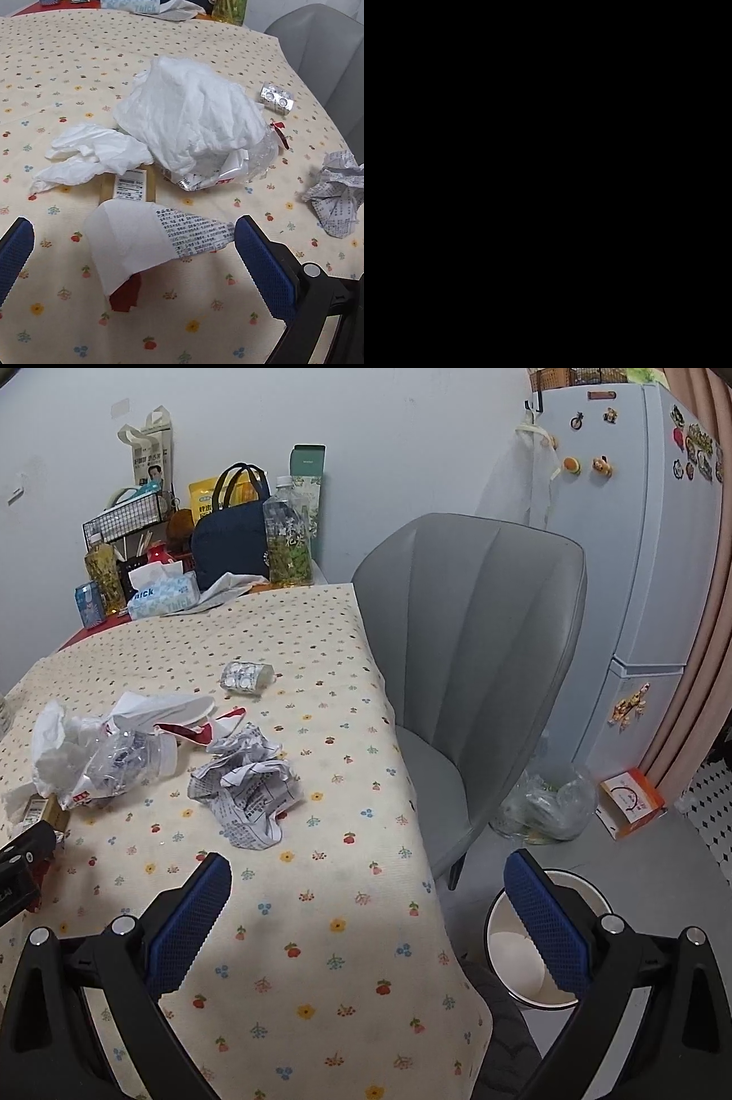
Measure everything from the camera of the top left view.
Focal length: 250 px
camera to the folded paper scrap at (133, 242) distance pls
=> 4.3 inches
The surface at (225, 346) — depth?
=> 4.9 inches
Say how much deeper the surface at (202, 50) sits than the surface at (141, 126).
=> 8.7 inches
